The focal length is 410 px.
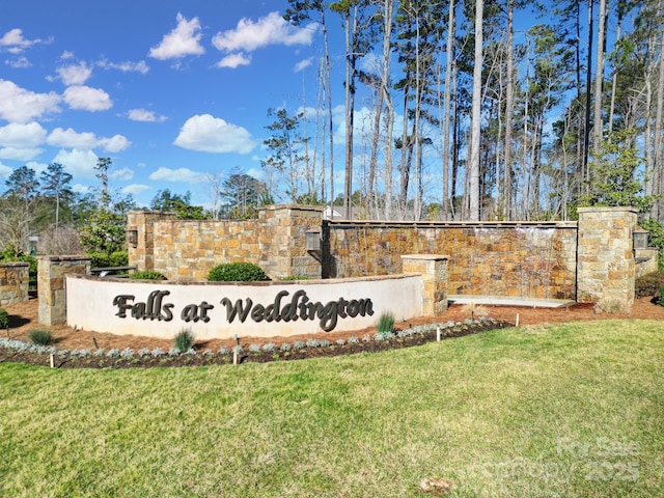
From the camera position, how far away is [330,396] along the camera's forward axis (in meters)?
4.88

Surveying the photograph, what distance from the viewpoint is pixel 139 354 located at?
652 centimetres

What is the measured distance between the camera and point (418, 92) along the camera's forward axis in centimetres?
2422

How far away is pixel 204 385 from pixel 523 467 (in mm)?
3695

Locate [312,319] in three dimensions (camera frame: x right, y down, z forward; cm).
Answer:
(-36, 130, 764)

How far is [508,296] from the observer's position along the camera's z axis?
11.8 m

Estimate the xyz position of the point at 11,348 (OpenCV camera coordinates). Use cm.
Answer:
(-558, 173, 720)

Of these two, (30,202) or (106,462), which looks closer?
(106,462)

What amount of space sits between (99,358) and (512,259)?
10.4 meters

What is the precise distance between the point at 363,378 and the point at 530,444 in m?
2.20

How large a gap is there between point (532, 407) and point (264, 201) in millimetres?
21680

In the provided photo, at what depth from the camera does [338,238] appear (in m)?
11.5

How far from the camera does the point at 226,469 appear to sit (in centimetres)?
344

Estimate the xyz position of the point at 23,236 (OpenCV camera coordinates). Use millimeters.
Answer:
(-21229, -892, 28391)

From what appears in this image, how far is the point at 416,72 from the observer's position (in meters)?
23.8

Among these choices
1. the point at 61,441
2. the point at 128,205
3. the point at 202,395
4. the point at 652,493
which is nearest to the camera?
the point at 652,493

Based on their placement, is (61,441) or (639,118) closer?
(61,441)

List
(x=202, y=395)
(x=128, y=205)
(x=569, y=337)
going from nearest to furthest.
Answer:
1. (x=202, y=395)
2. (x=569, y=337)
3. (x=128, y=205)

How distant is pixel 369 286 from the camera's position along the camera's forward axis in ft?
26.4

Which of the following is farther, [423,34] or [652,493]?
[423,34]

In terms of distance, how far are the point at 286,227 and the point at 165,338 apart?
3.94 meters

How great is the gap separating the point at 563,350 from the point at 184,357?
19.3 ft

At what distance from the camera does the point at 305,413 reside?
4461 millimetres
